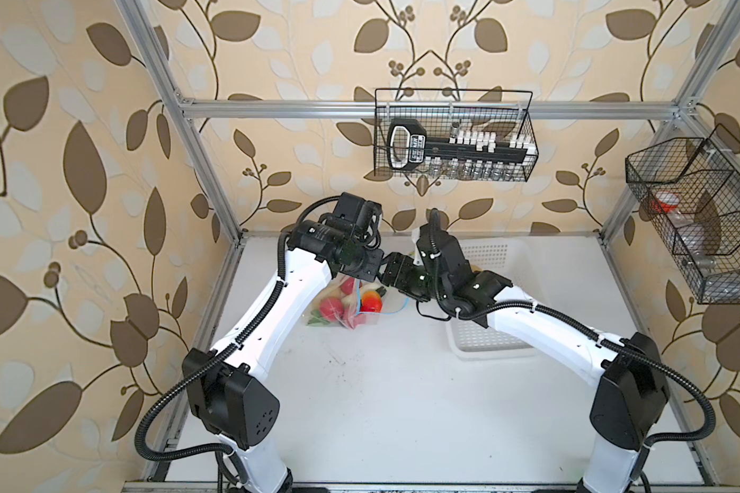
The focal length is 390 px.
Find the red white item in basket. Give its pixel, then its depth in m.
(665, 202), 0.819 m
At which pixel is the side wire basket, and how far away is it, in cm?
(705, 205), 82.0 cm
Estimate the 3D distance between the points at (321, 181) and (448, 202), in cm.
37.8
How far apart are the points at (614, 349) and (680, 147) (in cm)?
73.5
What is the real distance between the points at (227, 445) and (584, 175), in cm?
106.7
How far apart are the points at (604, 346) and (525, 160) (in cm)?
50.4
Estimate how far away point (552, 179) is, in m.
1.105
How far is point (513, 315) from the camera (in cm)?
55.7
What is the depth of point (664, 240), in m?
0.791
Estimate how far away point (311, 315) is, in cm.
100.0
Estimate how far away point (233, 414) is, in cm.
45.3
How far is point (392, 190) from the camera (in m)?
1.137
